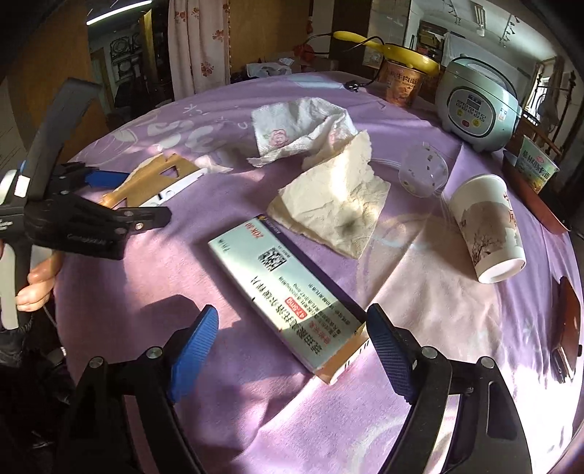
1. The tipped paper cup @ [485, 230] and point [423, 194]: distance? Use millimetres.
82 millimetres.
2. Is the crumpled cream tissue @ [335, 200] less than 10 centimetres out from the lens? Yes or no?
No.
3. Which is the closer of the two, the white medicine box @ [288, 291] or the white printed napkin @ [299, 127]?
The white medicine box.
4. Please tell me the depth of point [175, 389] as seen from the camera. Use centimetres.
5.8 centimetres.
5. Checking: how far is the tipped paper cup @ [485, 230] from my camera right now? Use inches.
5.3 inches.
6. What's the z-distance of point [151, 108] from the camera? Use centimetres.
238.4 centimetres.
